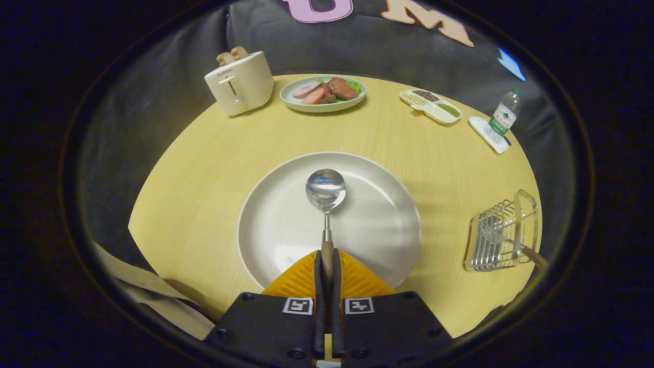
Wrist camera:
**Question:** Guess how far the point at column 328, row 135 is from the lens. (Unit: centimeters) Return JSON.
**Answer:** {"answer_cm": 29.2}

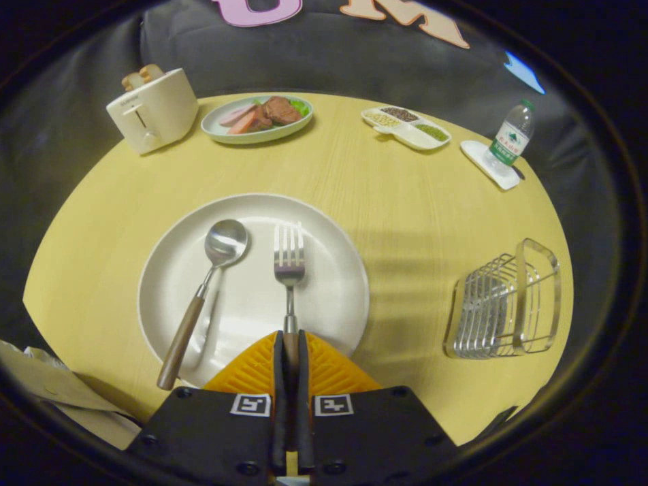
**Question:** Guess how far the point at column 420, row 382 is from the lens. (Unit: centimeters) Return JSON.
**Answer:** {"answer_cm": 17.0}

